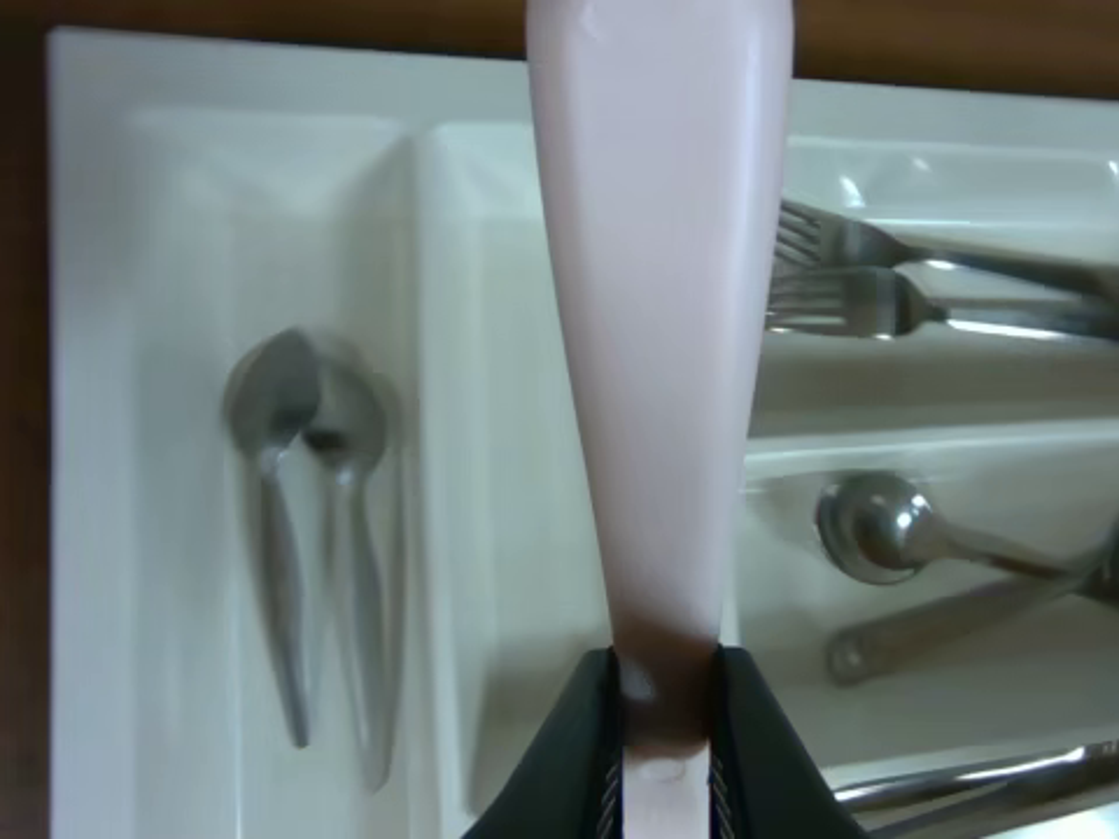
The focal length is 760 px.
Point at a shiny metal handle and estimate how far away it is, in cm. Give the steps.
Location: (280, 586)
Endpoints: (273, 464), (292, 739)
Apparent size = sqrt((292 - 273)^2 + (739 - 464)^2) = 276 px
Actual size ≈ 8.7 cm
Depth = focal length * actual size / apparent size = 760 * 8.7 / 276 = 24.0 cm
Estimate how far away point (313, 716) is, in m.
0.24
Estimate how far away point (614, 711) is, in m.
0.08
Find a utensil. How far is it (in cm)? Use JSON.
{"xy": [276, 385], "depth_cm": 24.3}
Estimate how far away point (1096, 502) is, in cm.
30.7
